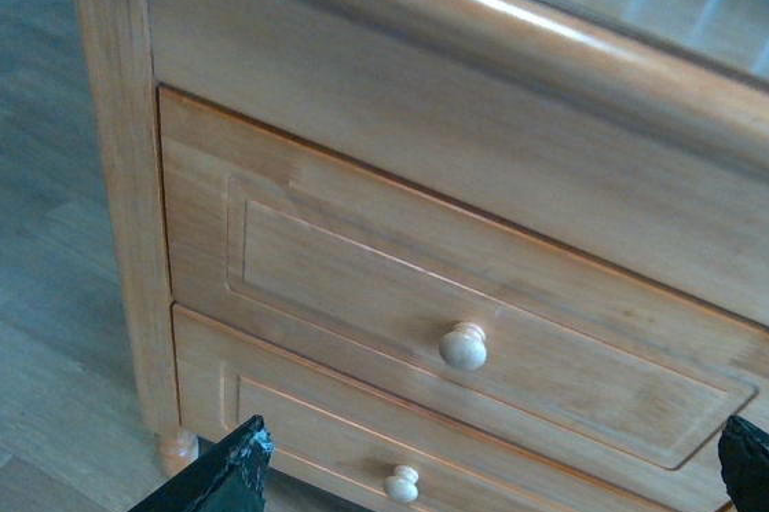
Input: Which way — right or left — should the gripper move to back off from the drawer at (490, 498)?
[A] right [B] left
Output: B
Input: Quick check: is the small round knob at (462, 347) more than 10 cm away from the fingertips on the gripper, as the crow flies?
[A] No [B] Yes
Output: B
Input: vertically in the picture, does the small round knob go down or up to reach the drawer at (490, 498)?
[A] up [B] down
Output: B
